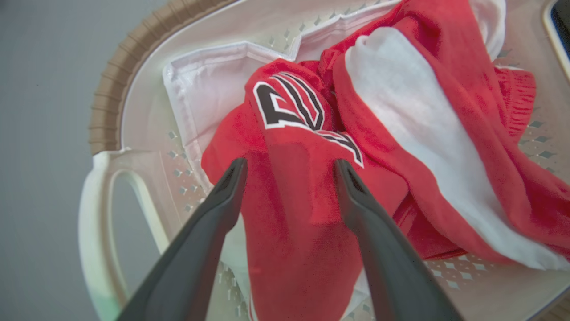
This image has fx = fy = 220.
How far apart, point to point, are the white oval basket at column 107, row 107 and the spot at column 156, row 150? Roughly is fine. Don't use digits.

thirty-four millimetres

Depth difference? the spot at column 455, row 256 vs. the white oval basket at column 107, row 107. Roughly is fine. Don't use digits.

sixty-five millimetres

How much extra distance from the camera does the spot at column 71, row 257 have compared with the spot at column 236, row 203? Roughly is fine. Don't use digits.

one hundred fifty-five millimetres

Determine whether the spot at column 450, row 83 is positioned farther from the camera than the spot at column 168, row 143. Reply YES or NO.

NO

